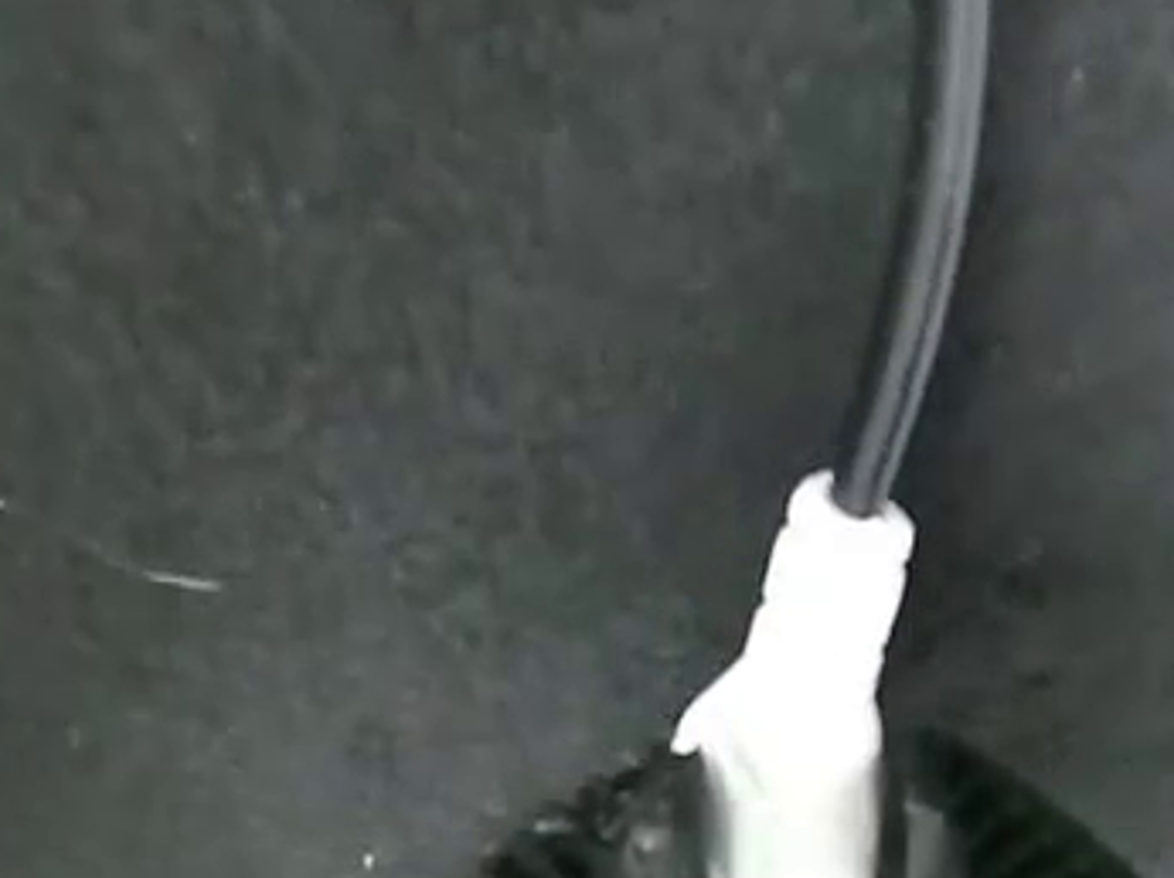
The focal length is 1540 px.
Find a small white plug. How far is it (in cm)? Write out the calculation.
Position in the image: (784, 729)
Edges: (706, 765), (879, 780)
Size in pixels = √((879 − 706)² + (780 − 765)²) = 174 px
Actual size ≈ 1.4 cm
Depth = focal length × actual size ÷ size in pixels = 1540 × 1.4 ÷ 174 = 12.4 cm
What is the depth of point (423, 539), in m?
0.122
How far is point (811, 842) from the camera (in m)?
0.122
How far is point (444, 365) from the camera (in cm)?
11.2
